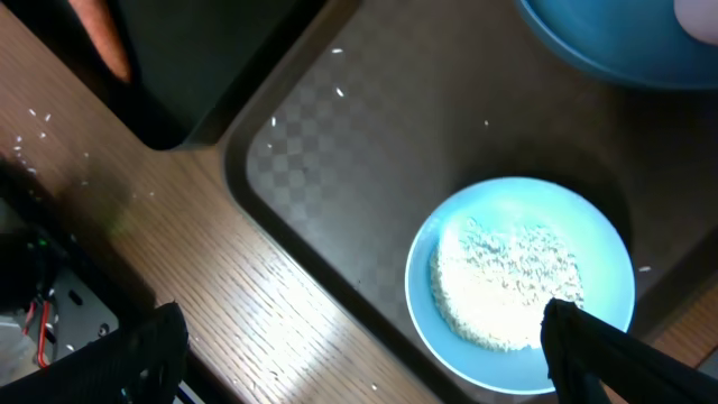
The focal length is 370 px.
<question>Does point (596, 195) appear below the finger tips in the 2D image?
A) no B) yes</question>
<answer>A</answer>
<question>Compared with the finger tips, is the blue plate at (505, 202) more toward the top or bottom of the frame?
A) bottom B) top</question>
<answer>B</answer>
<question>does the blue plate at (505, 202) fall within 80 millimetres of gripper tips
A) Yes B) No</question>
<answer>B</answer>
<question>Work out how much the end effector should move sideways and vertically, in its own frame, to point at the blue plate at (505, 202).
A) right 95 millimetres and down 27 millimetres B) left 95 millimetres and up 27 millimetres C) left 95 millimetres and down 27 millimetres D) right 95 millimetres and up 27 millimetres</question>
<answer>A</answer>
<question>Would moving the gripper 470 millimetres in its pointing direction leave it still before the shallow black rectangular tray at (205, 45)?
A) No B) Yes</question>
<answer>A</answer>
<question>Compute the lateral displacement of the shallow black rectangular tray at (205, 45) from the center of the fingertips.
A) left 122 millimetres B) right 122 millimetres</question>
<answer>A</answer>
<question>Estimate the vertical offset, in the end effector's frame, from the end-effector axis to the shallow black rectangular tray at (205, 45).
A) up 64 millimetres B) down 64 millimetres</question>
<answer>A</answer>
